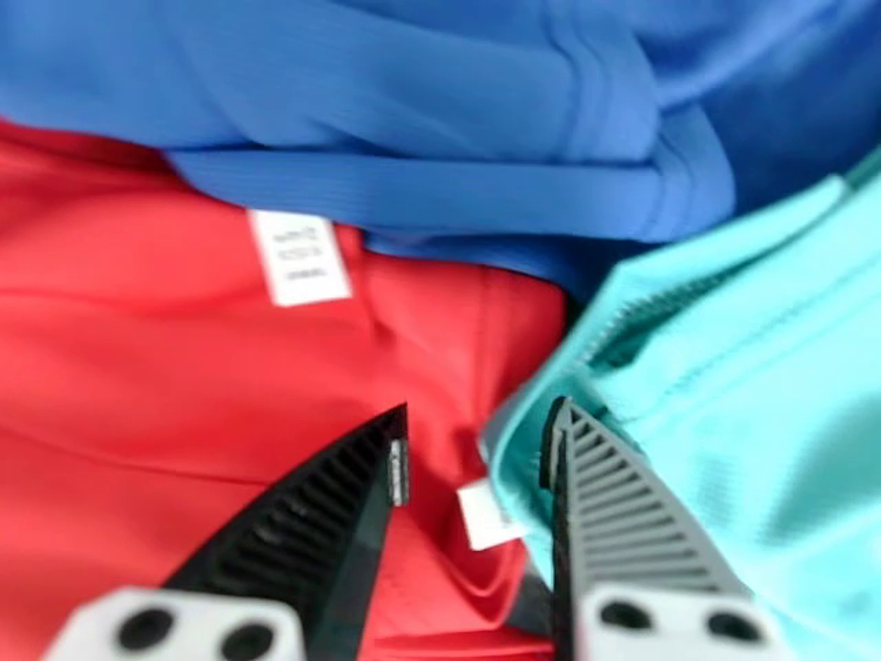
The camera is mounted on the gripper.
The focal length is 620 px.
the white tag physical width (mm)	14
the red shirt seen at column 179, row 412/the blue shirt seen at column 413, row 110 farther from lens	red shirt
